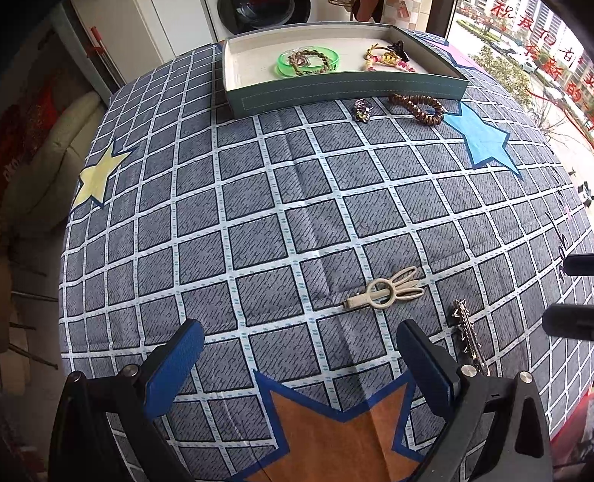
The cream hair clip @ (386, 292) — depth?

Maybe 0.138 meters.

Where along the depth axis is the point at (252, 321), counting from the camera?

The camera is 0.141 meters from the point at (252, 321).

distance camera the point at (241, 197)

About 0.174 meters.

is the point at (322, 124) closer than 0.3 meters to the camera

Yes

How far do you reckon the point at (130, 189) is from the cream hair clip @ (386, 292)?

approx 0.253 meters

Work out how far the point at (413, 214) is from the camera's viewpoint.

I'd estimate 0.159 meters.

How far from the camera would you say the point at (220, 146) is?

Roughly 0.196 meters.

If you measured straight from the point at (220, 146) to the point at (142, 255) with a ruler, what would you get?

About 0.119 meters apart.

